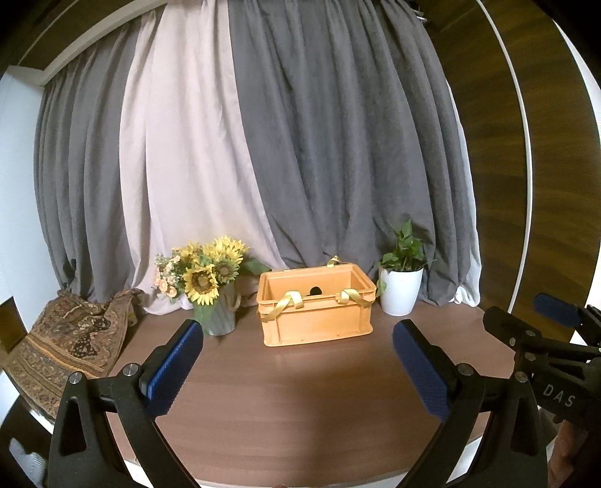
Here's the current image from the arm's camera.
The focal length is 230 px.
Give three numbers, x, y, z, in centimeters: the position of the green plant relative to the camera, with axes x forward, y right, z down. [60.6, 29.0, 9.8]
